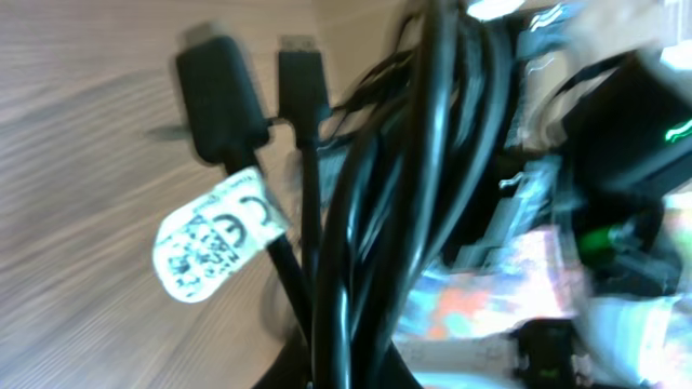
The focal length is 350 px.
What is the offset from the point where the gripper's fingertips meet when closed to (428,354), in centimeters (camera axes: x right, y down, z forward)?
(11.2, 18.5, 38.3)

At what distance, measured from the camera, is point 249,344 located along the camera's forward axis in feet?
1.70

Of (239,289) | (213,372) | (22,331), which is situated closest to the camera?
(22,331)

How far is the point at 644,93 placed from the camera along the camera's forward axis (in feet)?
0.55

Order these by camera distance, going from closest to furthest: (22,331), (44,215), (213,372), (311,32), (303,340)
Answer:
(303,340)
(22,331)
(44,215)
(213,372)
(311,32)

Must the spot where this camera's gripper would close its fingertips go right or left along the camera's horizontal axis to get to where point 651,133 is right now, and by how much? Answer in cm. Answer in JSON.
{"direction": "right", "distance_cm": 14.7}

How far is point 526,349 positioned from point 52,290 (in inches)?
19.71

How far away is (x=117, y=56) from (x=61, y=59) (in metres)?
0.06

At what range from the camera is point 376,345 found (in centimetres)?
6.6

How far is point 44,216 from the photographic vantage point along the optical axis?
30.6 centimetres

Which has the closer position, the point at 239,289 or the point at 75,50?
the point at 75,50

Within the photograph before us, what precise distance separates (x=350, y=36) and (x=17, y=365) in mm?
868

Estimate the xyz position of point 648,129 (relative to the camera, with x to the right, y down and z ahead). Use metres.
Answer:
(0.145, -0.032, 0.168)

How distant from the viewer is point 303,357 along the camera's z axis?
0.06m

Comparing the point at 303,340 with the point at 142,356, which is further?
the point at 142,356

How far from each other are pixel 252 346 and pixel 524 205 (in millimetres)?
483

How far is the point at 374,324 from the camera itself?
66mm

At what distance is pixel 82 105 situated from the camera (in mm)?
346

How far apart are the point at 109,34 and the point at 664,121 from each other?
48.6cm

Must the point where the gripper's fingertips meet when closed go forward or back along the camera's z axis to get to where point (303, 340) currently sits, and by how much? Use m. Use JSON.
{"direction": "back", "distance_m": 0.026}

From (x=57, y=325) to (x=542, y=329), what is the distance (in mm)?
510

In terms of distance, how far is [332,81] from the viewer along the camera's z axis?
0.95m

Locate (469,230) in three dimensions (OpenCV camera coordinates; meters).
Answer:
(0.059, 0.017, 0.170)

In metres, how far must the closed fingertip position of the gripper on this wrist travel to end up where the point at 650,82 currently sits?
0.18

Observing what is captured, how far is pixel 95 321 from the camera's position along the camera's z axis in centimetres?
33.3

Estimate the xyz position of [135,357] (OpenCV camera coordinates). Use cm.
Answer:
(-22.1, 16.9, 36.3)

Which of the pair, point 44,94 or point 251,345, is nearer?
point 44,94
